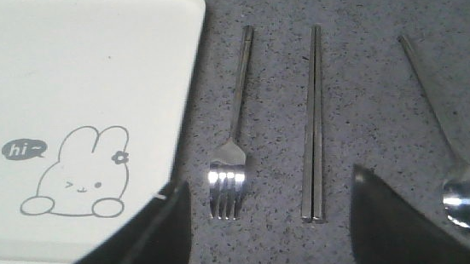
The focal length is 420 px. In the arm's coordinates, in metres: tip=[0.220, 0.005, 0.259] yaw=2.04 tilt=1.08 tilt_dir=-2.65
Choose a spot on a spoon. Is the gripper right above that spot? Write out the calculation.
Spoon: at (469, 194)
Spot straight below the gripper: below the picture
Error right in the picture ~ 0.119 m
Error up in the picture ~ 0.078 m
Picture right, in the arm's axes = (cos(yaw), sin(yaw)) = (cos(2.04), sin(2.04)) = (-0.452, 0.892)
Picture up, in the arm's axes = (-sin(yaw), cos(yaw)) = (-0.892, -0.452)
Move = error right * picture right + error up * picture up = 0.119 * (-0.452, 0.892) + 0.078 * (-0.892, -0.452) = (-0.123, 0.071) m
Goal = tip + move = (0.220, 0.005) + (-0.123, 0.071) = (0.097, 0.076) m
Length of the move = sqrt((-0.123)**2 + 0.071**2) = 0.142 m
Lined up (within 0.02 m)? 0.142 >= 0.02, so no
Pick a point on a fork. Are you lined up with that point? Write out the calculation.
Fork: at (235, 139)
Spot straight below the gripper: below the picture
Error right in the picture ~ -0.035 m
Error up in the picture ~ 0.122 m
Picture right, in the arm's axes = (cos(yaw), sin(yaw)) = (cos(2.04), sin(2.04)) = (-0.452, 0.892)
Picture up, in the arm's axes = (-sin(yaw), cos(yaw)) = (-0.892, -0.452)
Move = error right * picture right + error up * picture up = -0.035 * (-0.452, 0.892) + 0.122 * (-0.892, -0.452) = (-0.093, -0.086) m
Goal = tip + move = (0.220, 0.005) + (-0.093, -0.086) = (0.127, -0.081) m
Length of the move = sqrt((-0.093)**2 + (-0.086)**2) = 0.127 m
Lined up (within 0.02 m)? 0.127 >= 0.02, so no
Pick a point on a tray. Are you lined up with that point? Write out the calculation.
Tray: at (89, 70)
Spot straight below the gripper: below the picture
Error right in the picture ~ -0.161 m
Error up in the picture ~ 0.197 m
Picture right, in the arm's axes = (cos(yaw), sin(yaw)) = (cos(2.04), sin(2.04)) = (-0.452, 0.892)
Picture up, in the arm's axes = (-sin(yaw), cos(yaw)) = (-0.892, -0.452)
Move = error right * picture right + error up * picture up = -0.161 * (-0.452, 0.892) + 0.197 * (-0.892, -0.452) = (-0.103, -0.233) m
Goal = tip + move = (0.220, 0.005) + (-0.103, -0.233) = (0.117, -0.228) m
Length of the move = sqrt((-0.103)**2 + (-0.233)**2) = 0.255 m
Lined up (within 0.02 m)? 0.255 >= 0.02, so no
